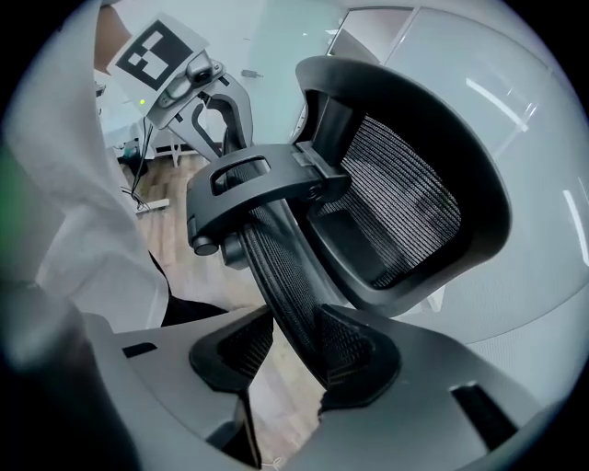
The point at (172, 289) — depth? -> approximately 593 millimeters
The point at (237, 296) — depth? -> approximately 714 millimeters
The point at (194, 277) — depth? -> approximately 674 millimeters
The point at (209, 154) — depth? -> approximately 155 millimeters
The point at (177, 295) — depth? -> approximately 589 millimeters
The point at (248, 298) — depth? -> approximately 731 millimeters
